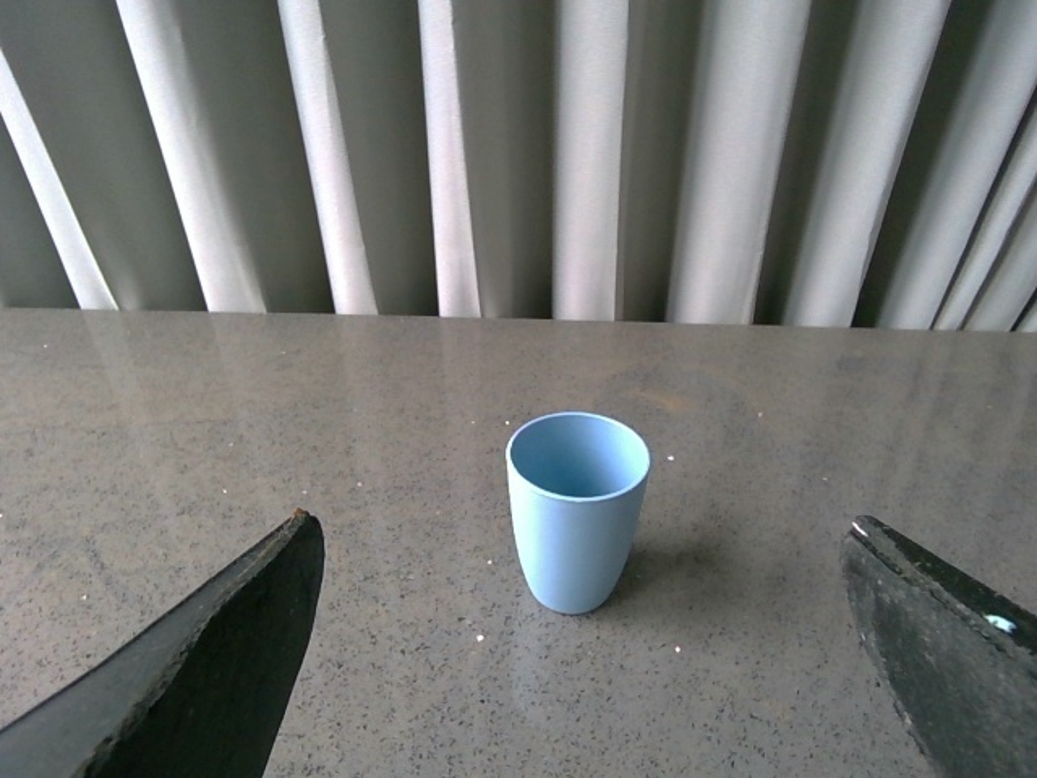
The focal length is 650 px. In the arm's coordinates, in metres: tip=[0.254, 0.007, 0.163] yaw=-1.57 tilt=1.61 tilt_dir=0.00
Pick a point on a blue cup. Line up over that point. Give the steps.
Blue cup: pixel (577, 465)
Where the gripper would land: below the image
Gap right in the image ~ 0.032 m
Gap up in the image ~ 0.249 m
Image right, in the arm's axes = (cos(yaw), sin(yaw)) = (cos(-1.57), sin(-1.57)) = (0.001, -1.000)
Image up, in the arm's axes = (-sin(yaw), cos(yaw)) = (1.000, 0.001)
Move = gap right * image right + gap up * image up = 0.032 * (0.001, -1.000) + 0.249 * (1.000, 0.001) = (0.249, -0.032) m
New position = tip + move = (0.254, 0.007) + (0.249, -0.032) = (0.503, -0.025) m
Distance to move = sqrt(0.249**2 + (-0.032)**2) = 0.251 m
Lined up before moving (within 0.02 m)? 0.251 >= 0.02, so no
